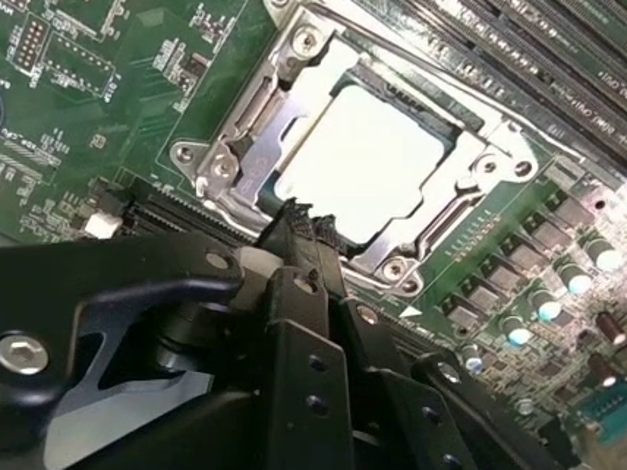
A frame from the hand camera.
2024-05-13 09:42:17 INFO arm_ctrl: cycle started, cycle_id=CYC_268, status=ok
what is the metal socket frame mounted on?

it's mounted on a green circuit board.

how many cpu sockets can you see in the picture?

there's just one cpu socket in view.

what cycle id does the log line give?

CYC_268

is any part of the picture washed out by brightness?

yes, the shiny top of the cpu is blown out to almost pure white.

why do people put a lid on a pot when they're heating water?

the lid keeps heat and steam in, so the water boils faster.

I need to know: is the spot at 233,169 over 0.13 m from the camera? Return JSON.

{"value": true}

